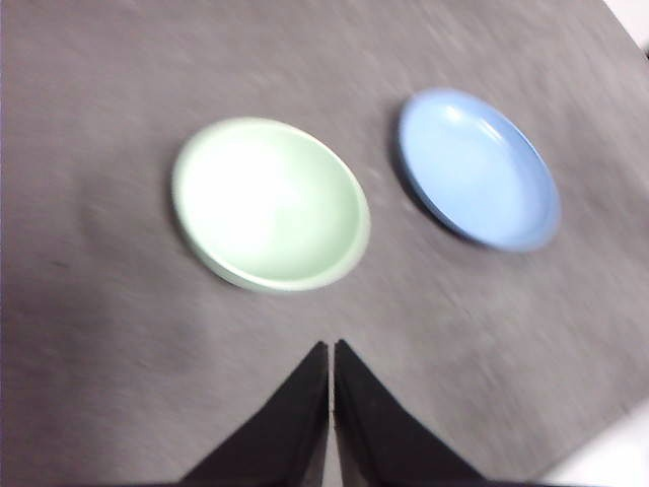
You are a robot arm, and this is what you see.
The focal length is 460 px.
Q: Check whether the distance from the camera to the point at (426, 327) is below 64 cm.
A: Yes
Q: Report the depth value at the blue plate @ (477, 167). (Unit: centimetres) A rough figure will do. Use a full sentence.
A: The blue plate @ (477, 167) is at a depth of 52 cm.
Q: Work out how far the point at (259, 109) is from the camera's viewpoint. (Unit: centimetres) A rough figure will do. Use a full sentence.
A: The distance between the lens and the point at (259, 109) is 43 cm.
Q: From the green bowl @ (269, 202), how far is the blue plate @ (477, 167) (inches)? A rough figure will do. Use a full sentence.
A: A string stretched from the green bowl @ (269, 202) to the blue plate @ (477, 167) would measure 10 in.
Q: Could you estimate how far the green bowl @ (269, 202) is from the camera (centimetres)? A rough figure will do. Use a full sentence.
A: The green bowl @ (269, 202) appears at a camera distance of 38 cm.
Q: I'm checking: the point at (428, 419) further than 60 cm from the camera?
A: No
